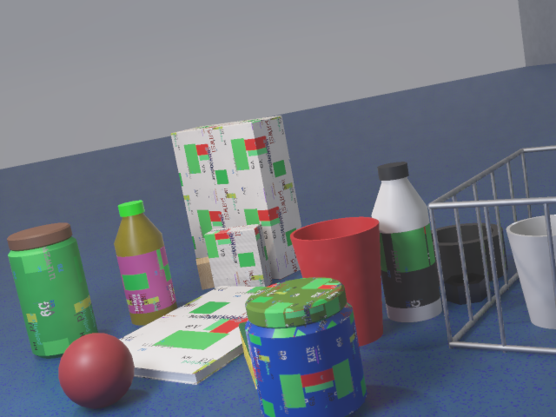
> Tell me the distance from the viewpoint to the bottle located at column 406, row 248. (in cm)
71.8
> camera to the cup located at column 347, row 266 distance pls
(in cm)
67.1
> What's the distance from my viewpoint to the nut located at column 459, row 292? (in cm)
75.3
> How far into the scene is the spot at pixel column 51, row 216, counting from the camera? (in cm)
202.7
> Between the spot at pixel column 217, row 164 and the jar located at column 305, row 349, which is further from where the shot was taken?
spot at pixel column 217, row 164
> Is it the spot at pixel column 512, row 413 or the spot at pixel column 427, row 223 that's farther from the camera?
spot at pixel column 427, row 223
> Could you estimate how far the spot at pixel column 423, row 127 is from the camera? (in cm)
260.0
